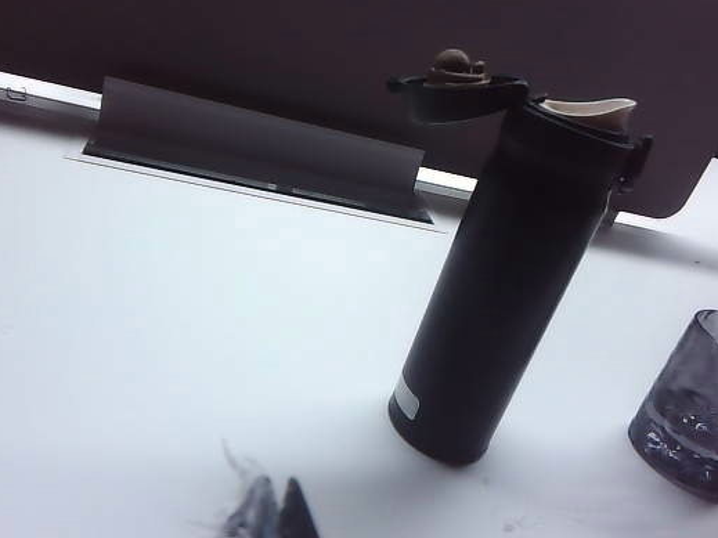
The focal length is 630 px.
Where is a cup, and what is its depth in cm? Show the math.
Pixel: (697, 429)
Endpoints: (697, 313), (697, 494)
Apparent span = 494 - 313 = 181 px
True span ≈ 11.5 cm
Depth = focal length · true span / apparent span = 630 · 11.5 / 181 = 40.0 cm
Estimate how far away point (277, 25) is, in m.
0.682
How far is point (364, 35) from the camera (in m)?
0.700
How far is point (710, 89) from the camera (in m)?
0.798
